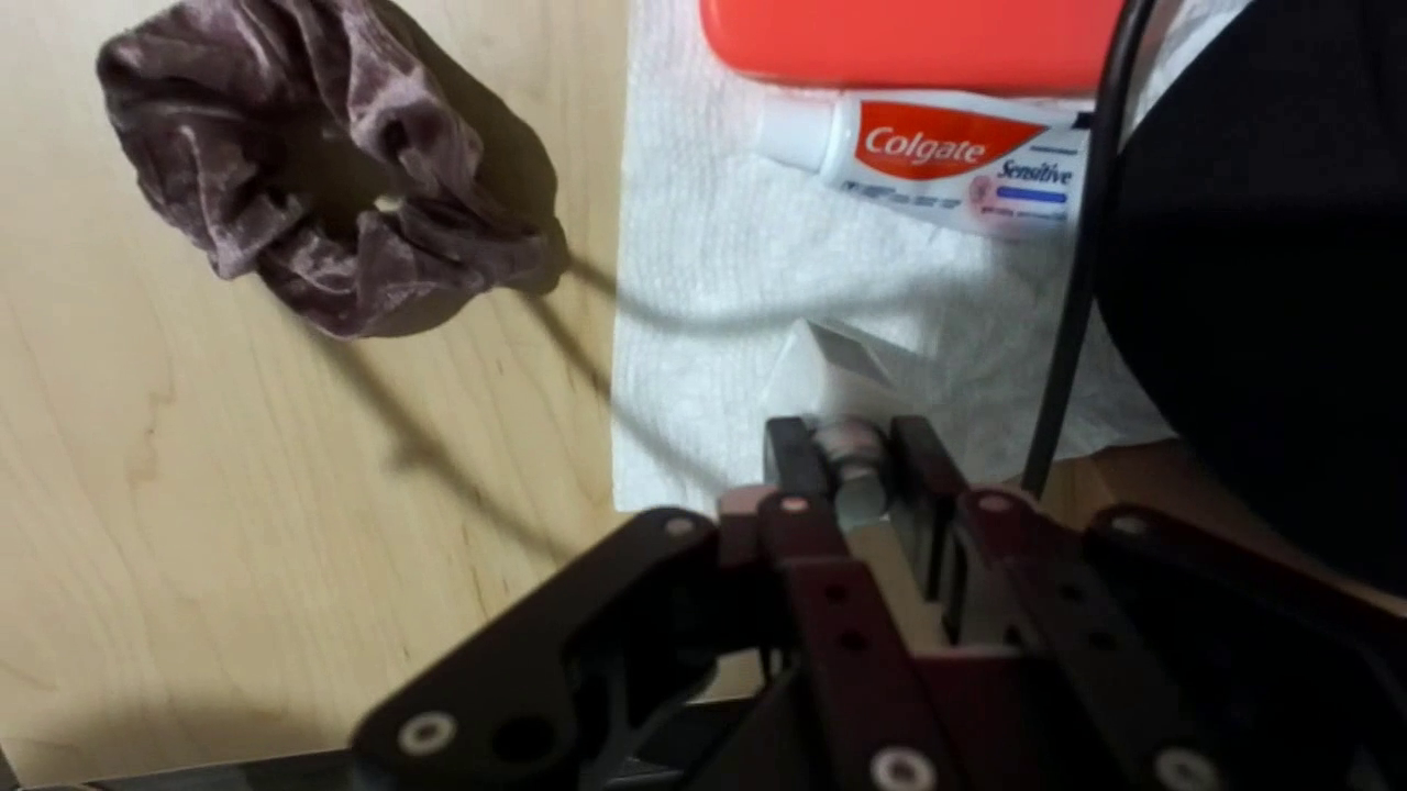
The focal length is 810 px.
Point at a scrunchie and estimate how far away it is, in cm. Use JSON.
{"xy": [331, 166], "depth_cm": 22.6}
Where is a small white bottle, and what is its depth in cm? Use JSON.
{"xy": [830, 379], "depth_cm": 17.4}
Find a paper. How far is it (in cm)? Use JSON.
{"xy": [680, 361], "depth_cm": 24.4}
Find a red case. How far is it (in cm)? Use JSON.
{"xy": [912, 43], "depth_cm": 20.1}
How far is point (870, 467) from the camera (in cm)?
15.8
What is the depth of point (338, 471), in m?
0.255
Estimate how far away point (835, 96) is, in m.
0.209
